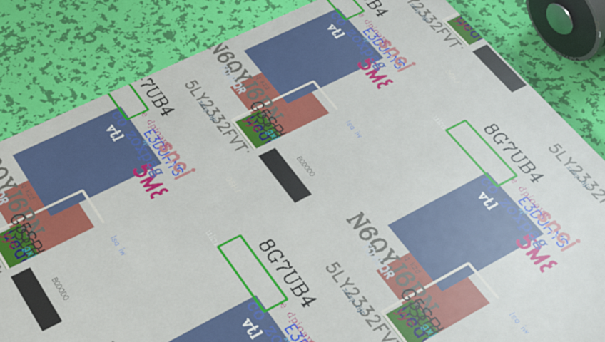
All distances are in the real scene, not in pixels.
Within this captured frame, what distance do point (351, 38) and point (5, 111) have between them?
116mm

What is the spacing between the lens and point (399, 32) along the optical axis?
0.410 meters

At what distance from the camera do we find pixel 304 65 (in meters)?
0.401

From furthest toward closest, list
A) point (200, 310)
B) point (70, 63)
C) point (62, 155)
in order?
point (70, 63) → point (62, 155) → point (200, 310)

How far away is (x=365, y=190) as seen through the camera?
1.215ft

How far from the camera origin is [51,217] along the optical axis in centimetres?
36.3

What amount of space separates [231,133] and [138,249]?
50 millimetres

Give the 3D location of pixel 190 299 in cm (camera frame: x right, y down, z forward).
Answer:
(-3.1, 3.6, 34.6)

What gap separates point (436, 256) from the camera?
356mm

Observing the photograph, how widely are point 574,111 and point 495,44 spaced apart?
1.49 inches

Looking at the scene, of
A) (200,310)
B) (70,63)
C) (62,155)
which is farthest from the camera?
(70,63)

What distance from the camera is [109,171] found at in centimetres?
37.4

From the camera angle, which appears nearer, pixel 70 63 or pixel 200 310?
pixel 200 310

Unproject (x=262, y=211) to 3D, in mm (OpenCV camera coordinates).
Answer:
(-12, 12, 365)

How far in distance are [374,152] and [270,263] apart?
0.052m

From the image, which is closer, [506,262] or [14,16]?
[506,262]

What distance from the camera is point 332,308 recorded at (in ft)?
1.132

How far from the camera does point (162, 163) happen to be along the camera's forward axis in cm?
37.6

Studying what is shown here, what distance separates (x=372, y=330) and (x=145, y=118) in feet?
0.335

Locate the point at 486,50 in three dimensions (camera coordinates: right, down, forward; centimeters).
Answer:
(6.0, -4.0, 40.6)

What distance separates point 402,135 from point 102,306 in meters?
0.107

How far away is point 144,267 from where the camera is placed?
0.353 meters

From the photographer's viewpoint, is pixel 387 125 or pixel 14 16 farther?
pixel 14 16
